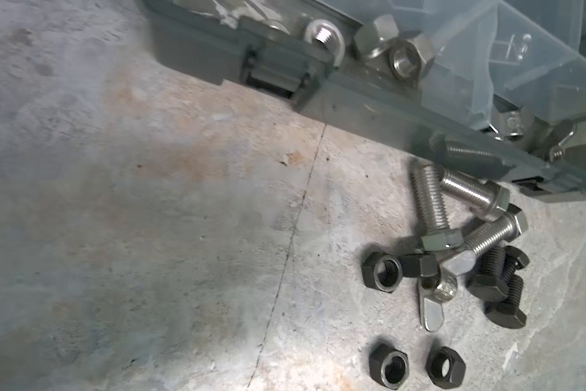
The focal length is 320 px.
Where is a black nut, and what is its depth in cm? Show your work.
Pixel: (387, 359)
Edge pixels: (369, 356), (407, 376)
Size in the image = √((407 - 369)² + (376 - 356)²) = 43 px
Real size ≈ 2.5 cm
Distance from the camera = focal length × real size / size in the image = 320 × 2.5 / 43 = 18.6 cm
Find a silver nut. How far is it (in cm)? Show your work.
Pixel: (378, 33)
Edge pixels: (355, 49), (396, 26)
Size in the image = √((396 - 355)² + (49 - 26)²) = 47 px
Real size ≈ 2.4 cm
Distance from the camera = focal length × real size / size in the image = 320 × 2.4 / 47 = 16.3 cm
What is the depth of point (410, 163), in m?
0.206
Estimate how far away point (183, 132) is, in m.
0.151
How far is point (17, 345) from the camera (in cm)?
12.5
